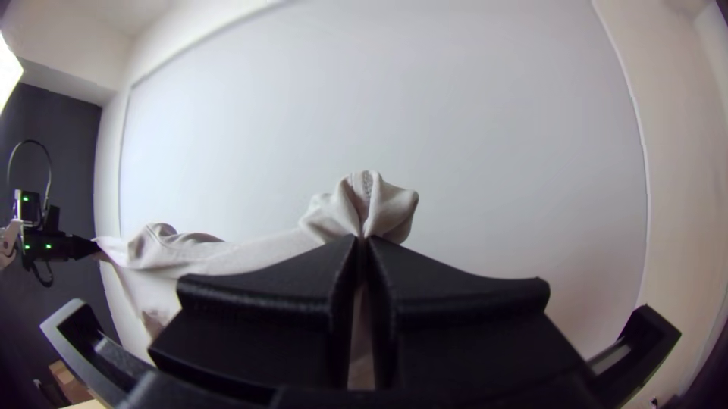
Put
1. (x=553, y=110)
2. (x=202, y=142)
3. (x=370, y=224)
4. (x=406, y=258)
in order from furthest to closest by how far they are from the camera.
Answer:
(x=202, y=142), (x=553, y=110), (x=370, y=224), (x=406, y=258)

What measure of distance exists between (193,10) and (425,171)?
1061mm

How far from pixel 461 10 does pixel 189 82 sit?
0.85 meters

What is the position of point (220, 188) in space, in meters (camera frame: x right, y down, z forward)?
(-0.373, 0.042, 0.611)

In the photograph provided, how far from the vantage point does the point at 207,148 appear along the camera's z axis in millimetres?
640

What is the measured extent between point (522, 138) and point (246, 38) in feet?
2.56

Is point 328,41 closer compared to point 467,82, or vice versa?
point 467,82

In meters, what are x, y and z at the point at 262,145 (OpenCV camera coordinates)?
(-0.238, -0.065, 0.589)

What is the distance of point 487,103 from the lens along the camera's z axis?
47.7 centimetres

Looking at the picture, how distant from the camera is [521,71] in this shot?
1.517 feet

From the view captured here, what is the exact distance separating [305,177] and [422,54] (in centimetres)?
37.0

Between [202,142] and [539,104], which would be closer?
[539,104]

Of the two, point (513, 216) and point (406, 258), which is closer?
point (406, 258)

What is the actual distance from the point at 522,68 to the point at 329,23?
477mm

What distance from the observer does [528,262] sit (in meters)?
0.43

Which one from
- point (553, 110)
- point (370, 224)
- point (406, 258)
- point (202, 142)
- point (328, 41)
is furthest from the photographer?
point (202, 142)

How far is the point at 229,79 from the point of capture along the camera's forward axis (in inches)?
25.55

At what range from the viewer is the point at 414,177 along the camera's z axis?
1.638ft

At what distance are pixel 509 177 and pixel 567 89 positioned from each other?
0.27m

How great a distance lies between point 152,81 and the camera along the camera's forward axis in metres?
0.79

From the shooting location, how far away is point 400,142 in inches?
20.17

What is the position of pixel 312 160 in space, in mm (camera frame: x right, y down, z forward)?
(-109, -27, 553)

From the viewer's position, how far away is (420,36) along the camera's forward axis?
1.718 feet
